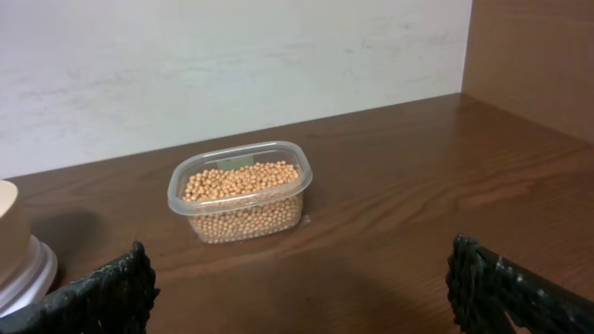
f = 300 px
Question: What's the camera's distance to the scale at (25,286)?
Options: 121.5cm | 249.8cm | 59.1cm | 28.8cm
Answer: 28.8cm

Question: How much do the fingers need to go left or right to get in line with the scale?
Options: right: 26.0cm | left: 26.0cm
Answer: left: 26.0cm

Question: What up/down adjustment of the end effector, in its own frame, centers it on the scale?
Options: up: 15.4cm | down: 15.4cm
Answer: down: 15.4cm

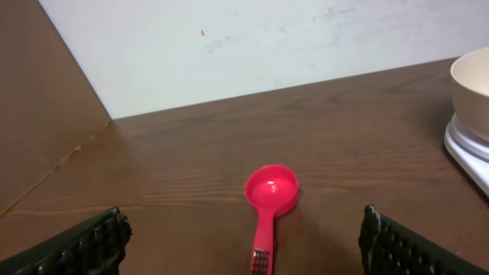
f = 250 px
Question: What's the camera's distance to the scoop?
Options: 64.5cm | 127.4cm | 32.6cm | 251.7cm
Answer: 32.6cm

Question: How much do the fingers need to go left or right to get in line with the scale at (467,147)?
Options: right: 24.3cm | left: 24.3cm
Answer: right: 24.3cm

